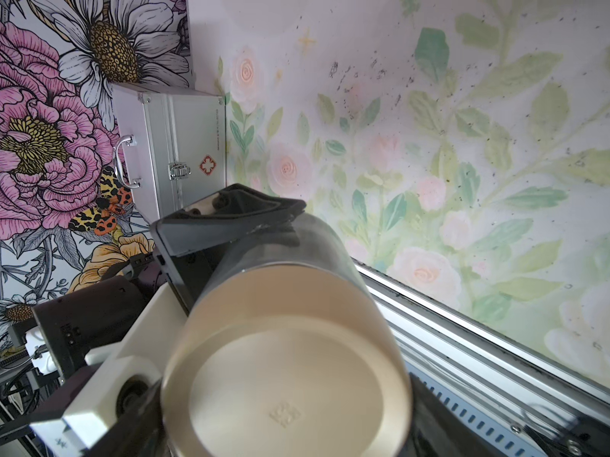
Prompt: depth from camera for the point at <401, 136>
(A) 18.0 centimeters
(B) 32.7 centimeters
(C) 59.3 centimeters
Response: (B)

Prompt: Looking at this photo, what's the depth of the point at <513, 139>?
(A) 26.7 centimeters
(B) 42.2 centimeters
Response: (A)

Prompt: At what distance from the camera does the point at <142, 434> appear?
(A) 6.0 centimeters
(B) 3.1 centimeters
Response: (A)

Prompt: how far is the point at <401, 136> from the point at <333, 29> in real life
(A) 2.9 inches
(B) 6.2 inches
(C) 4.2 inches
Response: (B)

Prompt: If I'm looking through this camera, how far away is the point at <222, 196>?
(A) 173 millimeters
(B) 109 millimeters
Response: (A)

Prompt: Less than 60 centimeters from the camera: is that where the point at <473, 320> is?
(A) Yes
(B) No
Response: (A)

